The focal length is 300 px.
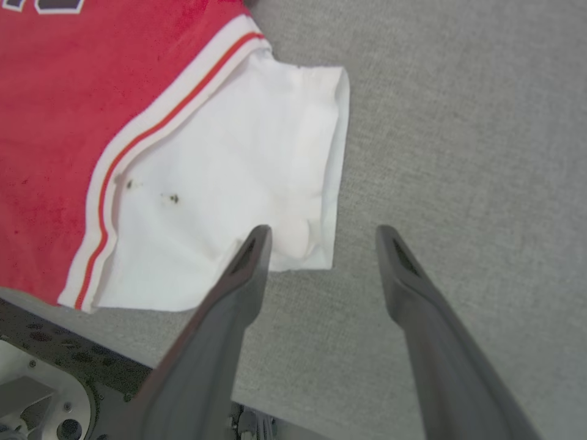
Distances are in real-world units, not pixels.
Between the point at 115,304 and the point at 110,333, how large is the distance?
0.015 metres

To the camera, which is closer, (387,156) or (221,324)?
(221,324)

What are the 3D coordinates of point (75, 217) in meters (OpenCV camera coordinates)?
(-0.104, -0.001, 0.148)

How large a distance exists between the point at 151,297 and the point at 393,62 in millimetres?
168

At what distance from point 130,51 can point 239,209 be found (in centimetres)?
9.5

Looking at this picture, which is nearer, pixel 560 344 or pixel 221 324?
pixel 221 324

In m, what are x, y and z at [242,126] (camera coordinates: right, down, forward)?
(-0.025, -0.046, 0.147)

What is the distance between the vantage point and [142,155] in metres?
0.149

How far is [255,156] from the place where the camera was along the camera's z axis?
0.479 ft

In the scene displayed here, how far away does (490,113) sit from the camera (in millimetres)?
145

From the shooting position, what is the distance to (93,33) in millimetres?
151

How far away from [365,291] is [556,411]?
0.117 metres

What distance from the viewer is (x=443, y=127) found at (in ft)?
0.474

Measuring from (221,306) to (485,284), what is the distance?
12.9cm

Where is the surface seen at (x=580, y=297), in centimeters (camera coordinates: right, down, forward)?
(14.7, 4.0, 13.7)

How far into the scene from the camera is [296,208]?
0.144 meters

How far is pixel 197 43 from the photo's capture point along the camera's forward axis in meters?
0.144

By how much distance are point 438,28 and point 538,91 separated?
6.4 centimetres

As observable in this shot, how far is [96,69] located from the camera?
15.1 centimetres

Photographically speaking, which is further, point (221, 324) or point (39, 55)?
point (39, 55)

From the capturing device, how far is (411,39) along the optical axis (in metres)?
0.149
